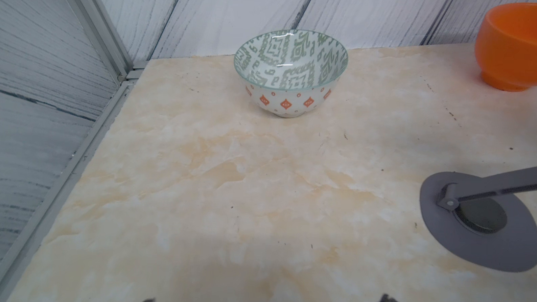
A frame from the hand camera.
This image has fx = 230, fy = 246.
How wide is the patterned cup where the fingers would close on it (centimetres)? Around 11.9 cm.
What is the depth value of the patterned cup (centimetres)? Around 30.1 cm.
